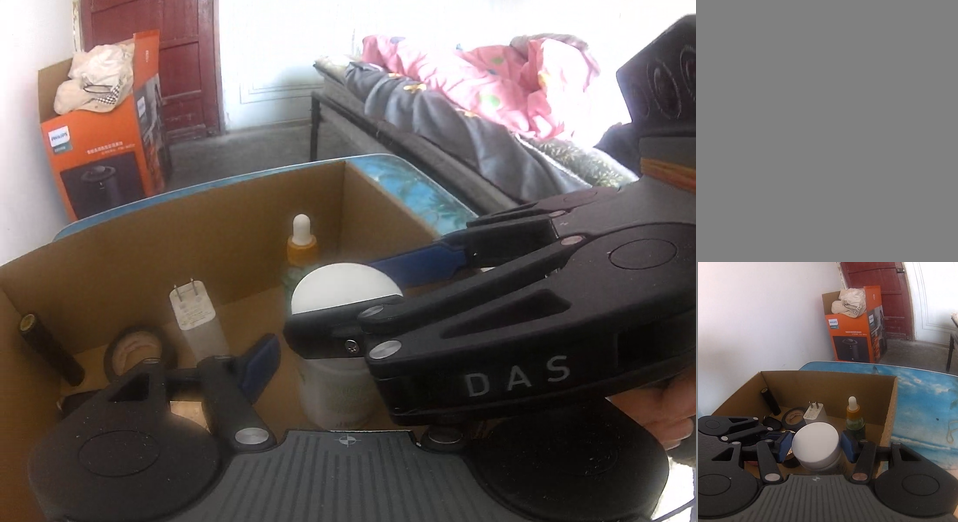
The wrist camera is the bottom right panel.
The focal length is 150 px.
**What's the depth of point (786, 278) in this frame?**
The distance from the camera to point (786, 278) comes out to 0.901 m.

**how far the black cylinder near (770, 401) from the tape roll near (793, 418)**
The real-world distance between the black cylinder near (770, 401) and the tape roll near (793, 418) is approximately 0.070 m.

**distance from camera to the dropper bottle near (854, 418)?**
Looking through the camera, the dropper bottle near (854, 418) is about 0.210 m away.

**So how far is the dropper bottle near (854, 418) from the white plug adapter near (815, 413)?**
From the dropper bottle near (854, 418) to the white plug adapter near (815, 413) it is 0.082 m.

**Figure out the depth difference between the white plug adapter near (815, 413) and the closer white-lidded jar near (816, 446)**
Compared with the white-lidded jar near (816, 446), the white plug adapter near (815, 413) is farther from the lens by 0.140 m.

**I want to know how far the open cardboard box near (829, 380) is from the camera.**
From where the picture was taken, the open cardboard box near (829, 380) is about 0.257 m away.

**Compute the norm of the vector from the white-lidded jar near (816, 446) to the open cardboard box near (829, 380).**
The open cardboard box near (829, 380) lies at a distance from the white-lidded jar near (816, 446) of about 0.148 m.

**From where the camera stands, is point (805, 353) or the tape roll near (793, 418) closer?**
In the comparison between point (805, 353) and the tape roll near (793, 418), the closer to the camera is the tape roll near (793, 418).

